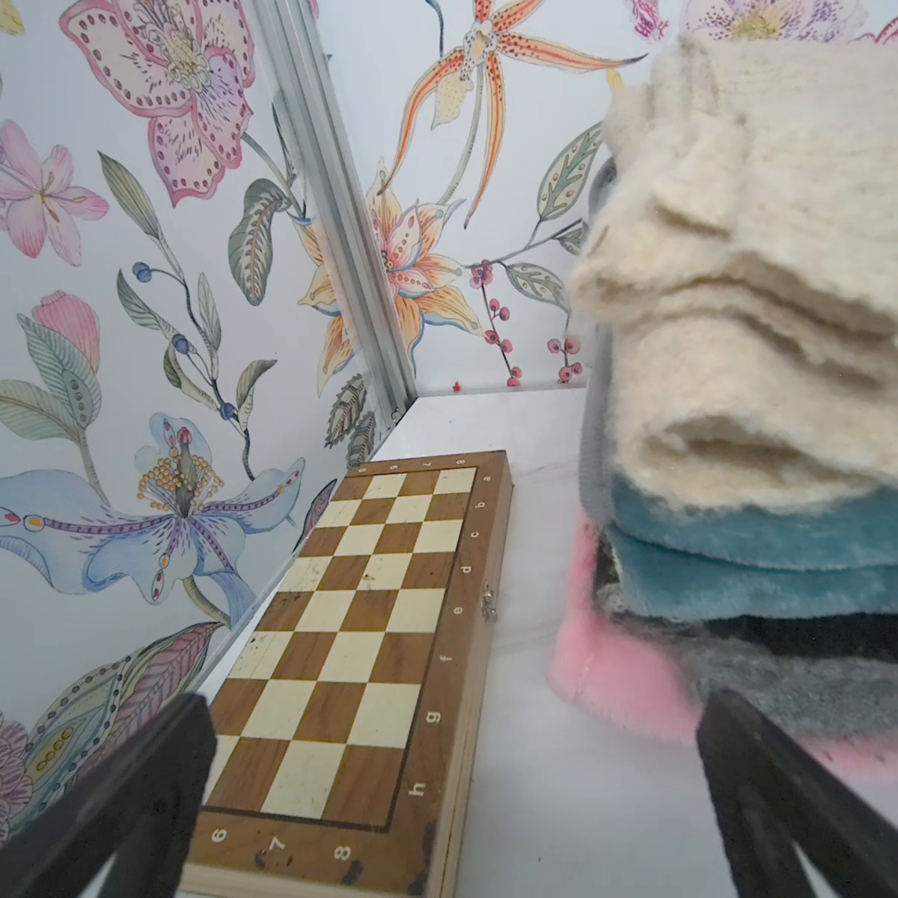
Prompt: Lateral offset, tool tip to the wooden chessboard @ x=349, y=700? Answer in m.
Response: 0.05 meters left or so.

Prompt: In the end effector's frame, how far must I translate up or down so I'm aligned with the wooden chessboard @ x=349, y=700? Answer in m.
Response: It's 0.10 meters down.

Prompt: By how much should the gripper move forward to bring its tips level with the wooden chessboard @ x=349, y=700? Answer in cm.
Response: That'd be 8 centimeters.

